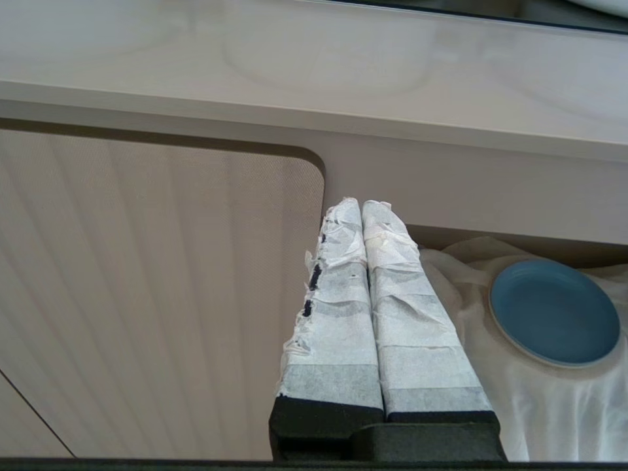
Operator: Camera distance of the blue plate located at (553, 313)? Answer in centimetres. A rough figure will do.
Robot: 66cm
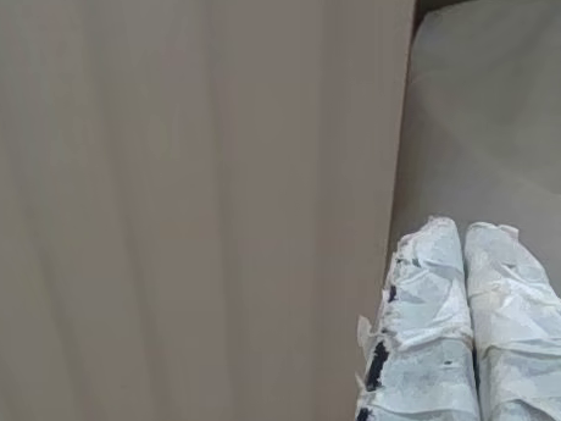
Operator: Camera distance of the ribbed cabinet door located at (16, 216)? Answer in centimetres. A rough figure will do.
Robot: 37cm
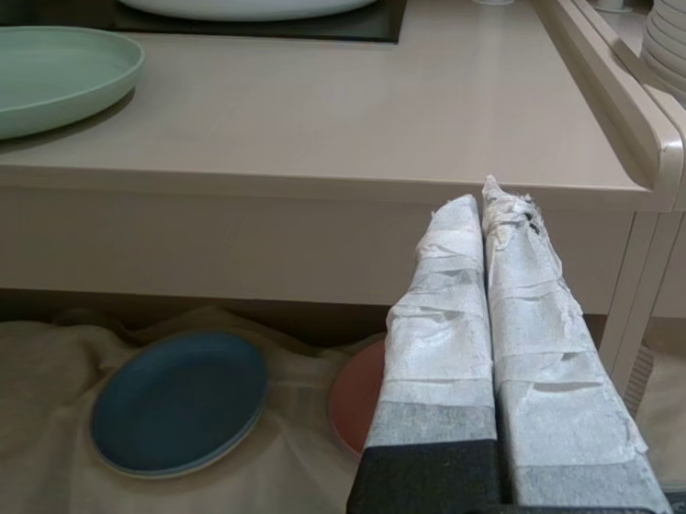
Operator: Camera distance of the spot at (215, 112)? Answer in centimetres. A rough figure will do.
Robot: 40cm
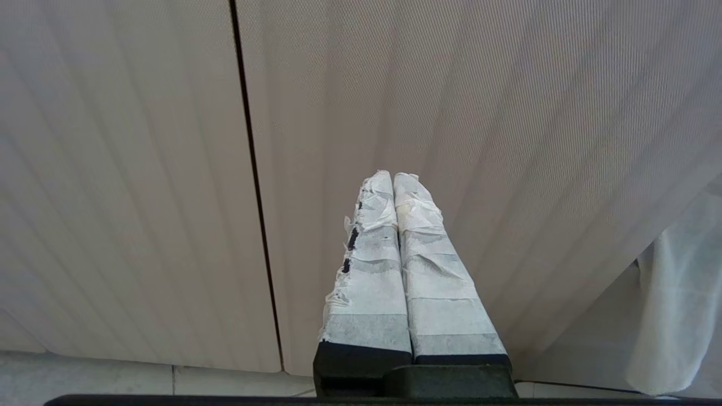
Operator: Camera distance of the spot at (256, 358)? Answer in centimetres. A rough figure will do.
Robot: 59cm
